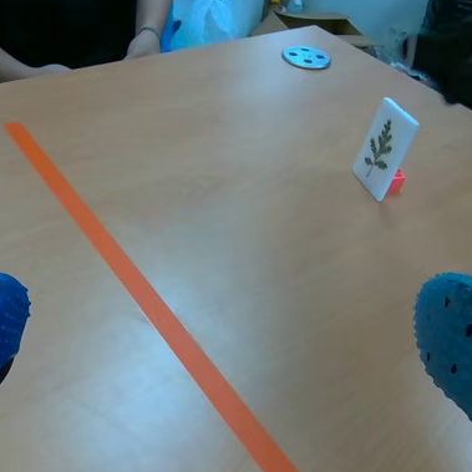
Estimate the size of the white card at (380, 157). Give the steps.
Actual span ≈ 9.0 cm
Edge pixels: (366, 188), (403, 109)
Span in pixels = √((403 − 366)² + (188 − 109)²) = 87 px
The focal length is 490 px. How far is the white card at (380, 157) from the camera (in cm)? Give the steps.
Depth = focal length × actual span / span in pixels = 490 × 9.0 / 87 = 50.7 cm
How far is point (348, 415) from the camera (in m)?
0.343
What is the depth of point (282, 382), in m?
0.354
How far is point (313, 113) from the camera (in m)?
0.604
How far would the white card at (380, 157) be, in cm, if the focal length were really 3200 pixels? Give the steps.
Depth = focal length × actual span / span in pixels = 3200 × 9.0 / 87 = 331.0 cm
